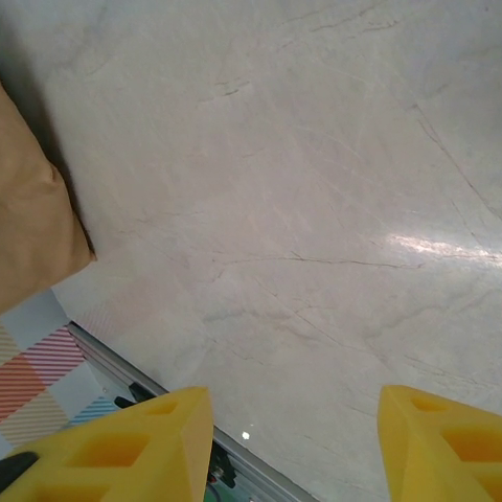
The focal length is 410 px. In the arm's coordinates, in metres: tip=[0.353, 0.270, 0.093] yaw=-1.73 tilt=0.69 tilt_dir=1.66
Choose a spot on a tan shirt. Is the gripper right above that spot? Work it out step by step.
Tan shirt: at (4, 209)
Going straight down, the gripper lands at: (436, 246)
Error right in the image ≈ -0.309 m
Error up in the image ≈ -0.067 m (measured parallel to the ground, though from here the point appears above the landing spot)
Image right, in the arm's axes = (cos(yaw), sin(yaw)) = (cos(-1.73), sin(-1.73)) = (-0.159, -0.987)
Image up, in the arm's axes = (-sin(yaw), cos(yaw)) = (0.987, -0.159)
Move = error right × image right + error up × image up = -0.309 × (-0.159, -0.987) + (-0.067) × (0.987, -0.159) = (-0.017, 0.316) m
Goal = tip + move = (0.353, 0.270) + (-0.017, 0.316) = (0.336, 0.586) m
Distance to move = √((-0.017)² + 0.316²) = 0.316 m
Lined up (within 0.02 m)? 0.316 ≥ 0.02, so no
